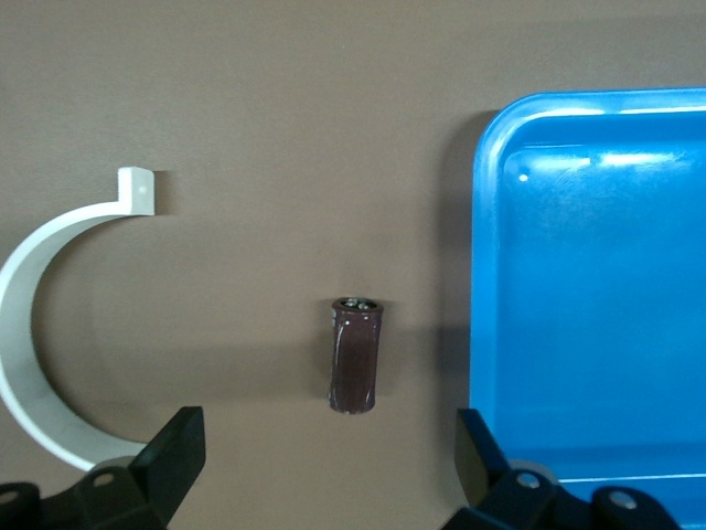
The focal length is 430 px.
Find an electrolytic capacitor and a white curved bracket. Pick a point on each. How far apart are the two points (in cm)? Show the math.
Electrolytic capacitor: pixel (356, 356), depth ≈ 24.0 cm
White curved bracket: pixel (15, 330), depth ≈ 24.7 cm
Difference across the image ≈ 19.9 cm
Depth difference = 24.7 - 24.0 = 0.7 cm
Total distance = sqrt(difference across the image^2 + depth difference^2) = sqrt(19.9^2 + 0.7^2) = 19.9 cm
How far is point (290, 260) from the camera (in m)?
0.255
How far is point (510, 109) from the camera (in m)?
0.211
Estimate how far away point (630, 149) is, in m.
0.244
